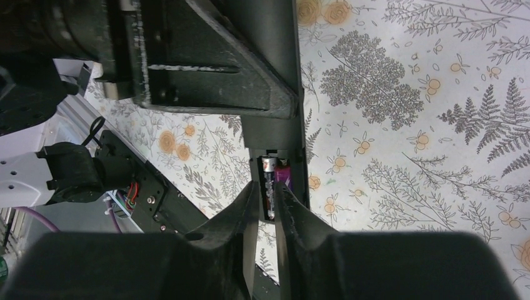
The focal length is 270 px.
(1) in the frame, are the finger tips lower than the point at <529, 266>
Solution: no
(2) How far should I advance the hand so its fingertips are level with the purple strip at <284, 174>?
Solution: 14 mm
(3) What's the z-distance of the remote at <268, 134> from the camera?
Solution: 159 mm
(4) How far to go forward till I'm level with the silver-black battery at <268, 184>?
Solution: 13 mm
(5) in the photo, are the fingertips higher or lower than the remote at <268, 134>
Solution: lower
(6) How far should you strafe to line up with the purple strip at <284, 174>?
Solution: 11 mm right
